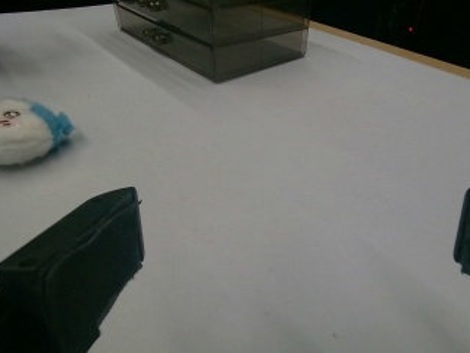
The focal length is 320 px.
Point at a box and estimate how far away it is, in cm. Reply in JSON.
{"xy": [229, 38], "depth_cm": 30.3}
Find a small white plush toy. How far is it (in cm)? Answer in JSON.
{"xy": [12, 130], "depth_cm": 18.8}
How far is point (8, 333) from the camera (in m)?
0.06
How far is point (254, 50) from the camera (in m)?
0.33
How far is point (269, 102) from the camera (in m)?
0.29
